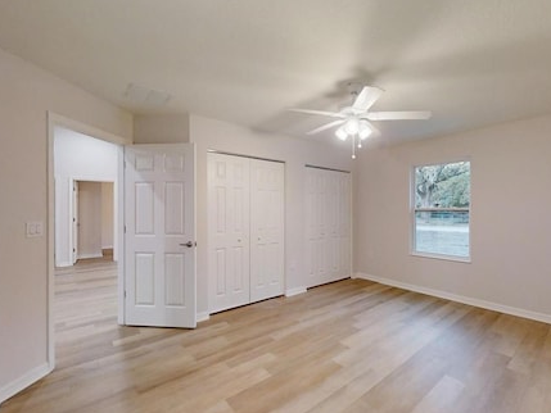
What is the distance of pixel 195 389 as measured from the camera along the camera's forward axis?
2.18m

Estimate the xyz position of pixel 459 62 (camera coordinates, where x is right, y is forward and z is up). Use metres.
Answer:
(1.31, 2.04, 1.02)

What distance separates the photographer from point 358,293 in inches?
172

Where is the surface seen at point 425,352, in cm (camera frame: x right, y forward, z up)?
(134, 256, -129)

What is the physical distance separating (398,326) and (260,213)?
85.6 inches

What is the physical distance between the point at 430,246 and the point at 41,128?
4682mm

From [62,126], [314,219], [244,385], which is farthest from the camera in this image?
[314,219]

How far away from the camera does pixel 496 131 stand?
352 cm

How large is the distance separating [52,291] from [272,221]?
8.17 feet

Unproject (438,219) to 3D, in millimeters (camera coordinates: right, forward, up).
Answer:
(2429, 4266, -203)

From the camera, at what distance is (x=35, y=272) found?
7.91ft

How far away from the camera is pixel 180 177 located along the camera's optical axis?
10.9 ft

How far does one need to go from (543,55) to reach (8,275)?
3958 millimetres

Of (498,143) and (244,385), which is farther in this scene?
(498,143)

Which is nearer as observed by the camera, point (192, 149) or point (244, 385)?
point (244, 385)

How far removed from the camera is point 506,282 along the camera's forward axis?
343 centimetres

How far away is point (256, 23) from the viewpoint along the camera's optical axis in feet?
5.74

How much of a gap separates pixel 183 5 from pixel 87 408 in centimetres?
249

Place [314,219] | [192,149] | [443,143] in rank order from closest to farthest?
[192,149] → [443,143] → [314,219]

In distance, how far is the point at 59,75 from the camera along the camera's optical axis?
2.52 meters

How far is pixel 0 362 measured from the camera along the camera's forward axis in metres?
2.14

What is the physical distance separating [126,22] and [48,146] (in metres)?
1.27
